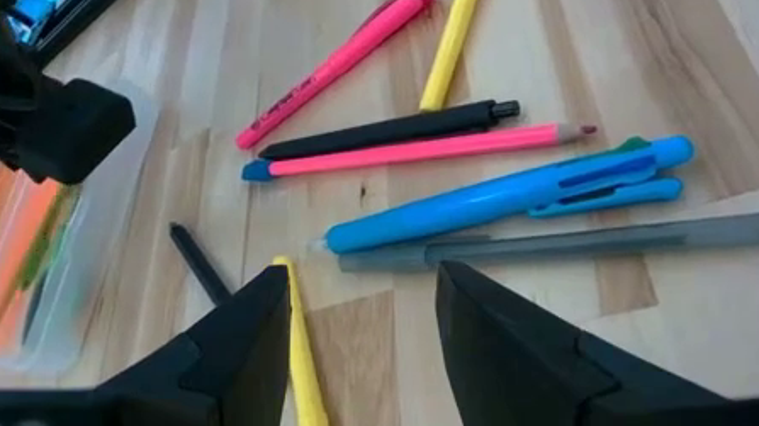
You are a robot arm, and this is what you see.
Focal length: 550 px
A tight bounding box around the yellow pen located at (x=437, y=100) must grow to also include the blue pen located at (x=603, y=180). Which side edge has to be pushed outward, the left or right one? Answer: right
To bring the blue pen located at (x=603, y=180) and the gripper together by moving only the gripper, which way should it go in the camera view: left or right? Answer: right
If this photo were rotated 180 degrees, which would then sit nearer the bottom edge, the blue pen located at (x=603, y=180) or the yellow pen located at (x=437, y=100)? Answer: the yellow pen
